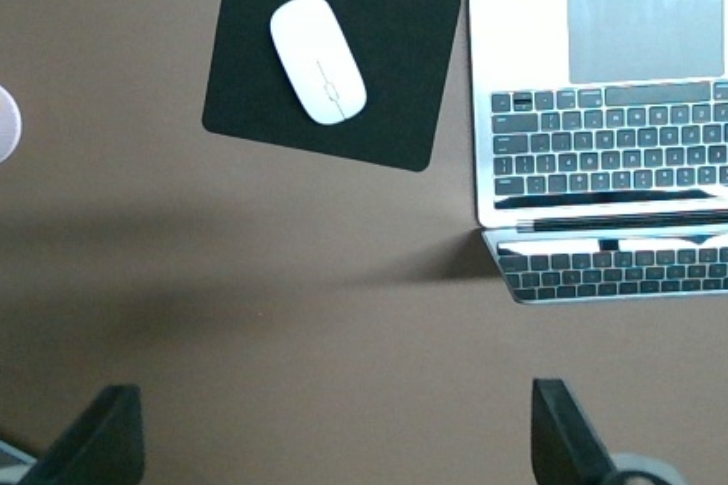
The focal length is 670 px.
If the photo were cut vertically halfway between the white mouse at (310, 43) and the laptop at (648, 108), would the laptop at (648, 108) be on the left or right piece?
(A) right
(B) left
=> A
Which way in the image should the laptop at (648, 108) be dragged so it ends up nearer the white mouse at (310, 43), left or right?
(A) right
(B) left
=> B
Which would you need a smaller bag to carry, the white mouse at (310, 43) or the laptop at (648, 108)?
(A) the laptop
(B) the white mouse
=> B
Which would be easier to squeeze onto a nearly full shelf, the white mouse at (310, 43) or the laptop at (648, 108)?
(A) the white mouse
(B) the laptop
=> A
